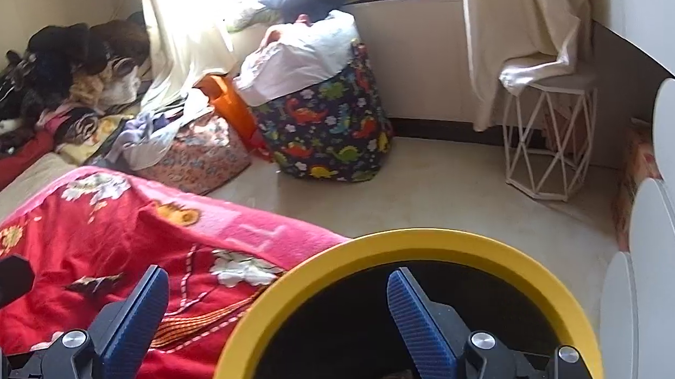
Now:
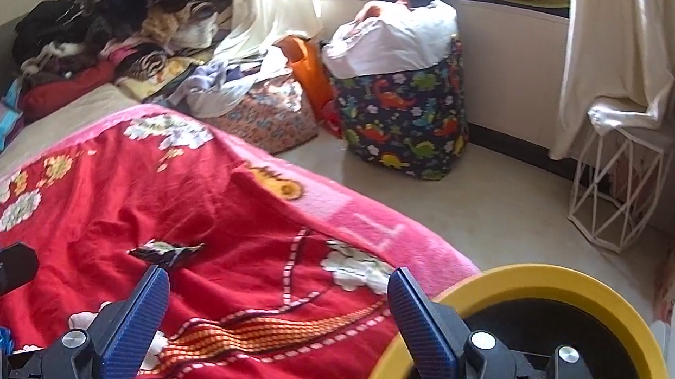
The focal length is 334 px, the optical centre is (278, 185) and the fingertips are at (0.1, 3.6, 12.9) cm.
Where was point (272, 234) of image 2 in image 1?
[172, 255]
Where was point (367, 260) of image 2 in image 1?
[245, 260]
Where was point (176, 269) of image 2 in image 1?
[102, 295]
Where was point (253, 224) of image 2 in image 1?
[157, 250]
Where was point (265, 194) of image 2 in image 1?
[163, 224]
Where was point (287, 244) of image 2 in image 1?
[183, 260]
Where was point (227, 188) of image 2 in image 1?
[136, 225]
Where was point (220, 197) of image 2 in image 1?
[132, 234]
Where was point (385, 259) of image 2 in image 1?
[262, 256]
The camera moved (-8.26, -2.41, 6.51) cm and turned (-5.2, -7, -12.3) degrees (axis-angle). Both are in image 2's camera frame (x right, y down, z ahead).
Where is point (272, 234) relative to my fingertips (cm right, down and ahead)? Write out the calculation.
Match in image 1: (172, 255)
Lens distortion: too large to triangulate
Depth ≈ 32.1 cm
Right of the camera = (x - centre x) · depth / focal length = (272 - 278) · 32.1 / 334 = -0.6 cm
Down from the camera = (y - centre y) · depth / focal length = (234 - 185) · 32.1 / 334 = 4.7 cm
Offset = (right, down, depth) - fingertips = (-0.6, 4.7, 32.1) - (0.1, 3.6, 12.9) = (-0.7, 1.1, 19.2) cm
If I closed now, would that point be between the fingertips? no
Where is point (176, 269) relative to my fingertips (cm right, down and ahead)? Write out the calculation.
Match in image 1: (102, 295)
Lens distortion: too large to triangulate
Depth ≈ 29.1 cm
Right of the camera ≈ -9.4 cm
Down from the camera ≈ 7.8 cm
Offset = (right, down, depth) - fingertips = (-9.4, 7.8, 29.1) - (0.1, 3.6, 12.9) = (-9.5, 4.2, 16.2) cm
If I closed now, would that point be between the fingertips? no
